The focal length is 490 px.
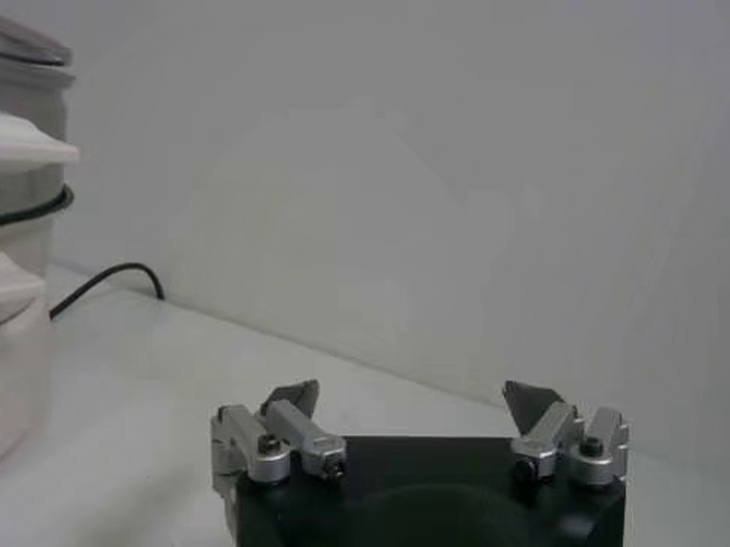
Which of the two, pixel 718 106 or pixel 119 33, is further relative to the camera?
pixel 119 33

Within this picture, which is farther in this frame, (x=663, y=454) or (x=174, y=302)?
(x=174, y=302)

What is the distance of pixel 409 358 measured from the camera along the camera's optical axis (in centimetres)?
50.0

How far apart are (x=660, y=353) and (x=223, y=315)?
447 millimetres

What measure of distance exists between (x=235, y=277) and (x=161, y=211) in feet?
0.373

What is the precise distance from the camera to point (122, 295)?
1.846 feet

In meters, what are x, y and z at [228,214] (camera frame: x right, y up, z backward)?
(-0.146, 0.063, -0.530)

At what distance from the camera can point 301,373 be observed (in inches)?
18.50

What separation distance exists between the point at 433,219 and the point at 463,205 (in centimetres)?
3.1

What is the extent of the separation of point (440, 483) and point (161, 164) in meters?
0.506

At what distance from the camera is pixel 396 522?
0.403ft

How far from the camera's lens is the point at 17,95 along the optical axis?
22.9 centimetres

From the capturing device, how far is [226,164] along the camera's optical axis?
0.520m

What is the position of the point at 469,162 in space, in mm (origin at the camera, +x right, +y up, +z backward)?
(96, 101, -442)

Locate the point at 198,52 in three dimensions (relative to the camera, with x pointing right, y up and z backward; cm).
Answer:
(-17.1, 22.7, -50.8)

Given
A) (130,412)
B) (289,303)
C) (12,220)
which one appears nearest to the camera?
(12,220)

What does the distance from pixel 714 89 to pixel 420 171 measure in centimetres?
24.8

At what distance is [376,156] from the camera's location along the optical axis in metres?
0.468

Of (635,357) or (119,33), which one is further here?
(119,33)

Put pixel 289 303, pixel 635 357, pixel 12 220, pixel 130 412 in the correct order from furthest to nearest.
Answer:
1. pixel 289 303
2. pixel 635 357
3. pixel 130 412
4. pixel 12 220

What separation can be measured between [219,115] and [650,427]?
0.525m

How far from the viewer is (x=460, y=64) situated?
0.429 meters

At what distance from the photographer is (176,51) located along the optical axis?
51.6 centimetres
